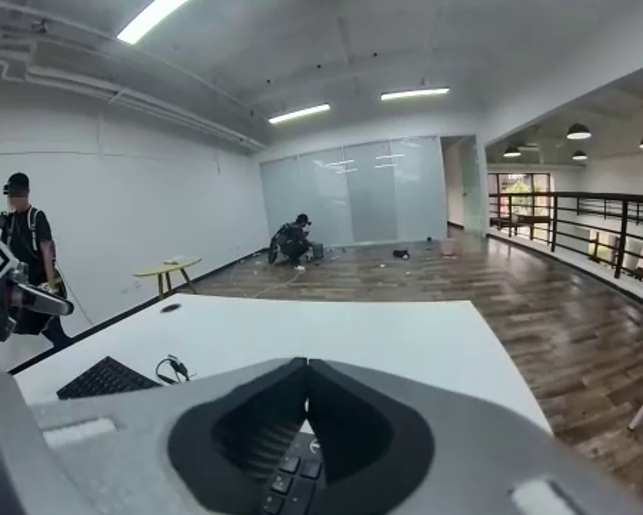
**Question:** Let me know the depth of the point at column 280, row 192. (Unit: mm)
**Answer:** 5004 mm.

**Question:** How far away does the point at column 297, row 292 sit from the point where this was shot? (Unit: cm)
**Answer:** 256.9 cm.

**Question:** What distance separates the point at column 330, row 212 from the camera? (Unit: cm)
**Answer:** 484.3 cm.

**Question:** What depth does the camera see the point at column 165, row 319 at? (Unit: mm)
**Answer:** 489 mm.

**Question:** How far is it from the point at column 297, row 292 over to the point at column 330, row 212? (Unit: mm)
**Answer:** 2733 mm.

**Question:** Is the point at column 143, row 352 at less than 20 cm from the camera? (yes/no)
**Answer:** No.

